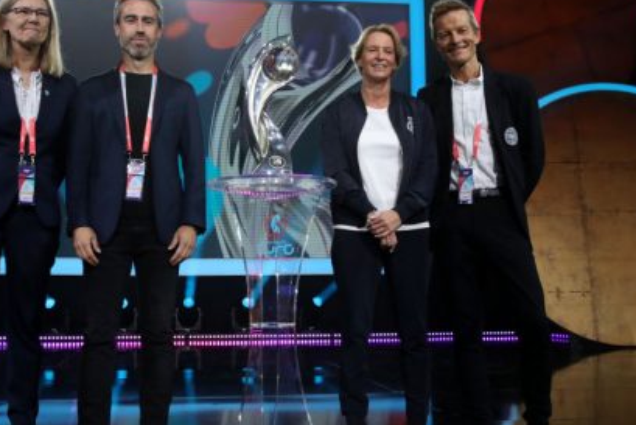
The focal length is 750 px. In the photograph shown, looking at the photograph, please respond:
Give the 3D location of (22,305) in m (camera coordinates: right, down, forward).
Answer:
(-0.91, 0.29, 2.24)

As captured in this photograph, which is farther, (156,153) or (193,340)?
(193,340)

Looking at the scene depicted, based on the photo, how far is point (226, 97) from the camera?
6.45m

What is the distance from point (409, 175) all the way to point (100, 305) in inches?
43.6

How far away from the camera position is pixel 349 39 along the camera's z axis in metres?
6.60

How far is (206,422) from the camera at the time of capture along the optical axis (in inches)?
127

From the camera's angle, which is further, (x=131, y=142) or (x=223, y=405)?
(x=223, y=405)

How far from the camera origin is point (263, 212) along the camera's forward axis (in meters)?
2.48

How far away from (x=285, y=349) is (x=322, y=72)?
433 cm

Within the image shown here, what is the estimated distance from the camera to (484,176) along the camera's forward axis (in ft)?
8.47

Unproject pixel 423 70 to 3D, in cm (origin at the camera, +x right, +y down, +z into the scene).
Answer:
(93, -125, 671)

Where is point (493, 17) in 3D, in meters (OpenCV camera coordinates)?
(1.54, -1.71, 6.73)

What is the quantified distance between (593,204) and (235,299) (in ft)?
10.7

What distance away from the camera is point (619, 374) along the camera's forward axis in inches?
189

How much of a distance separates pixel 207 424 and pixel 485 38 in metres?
4.67

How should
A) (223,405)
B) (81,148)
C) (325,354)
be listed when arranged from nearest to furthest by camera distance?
(81,148) → (223,405) → (325,354)

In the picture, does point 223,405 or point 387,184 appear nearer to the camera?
point 387,184

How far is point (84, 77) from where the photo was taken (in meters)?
6.23

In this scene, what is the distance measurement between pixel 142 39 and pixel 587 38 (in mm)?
5469

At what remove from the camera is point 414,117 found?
262 cm

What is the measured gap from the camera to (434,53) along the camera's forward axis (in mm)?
6767

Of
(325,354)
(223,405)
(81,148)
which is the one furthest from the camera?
(325,354)

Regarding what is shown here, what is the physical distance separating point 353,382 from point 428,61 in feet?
15.5
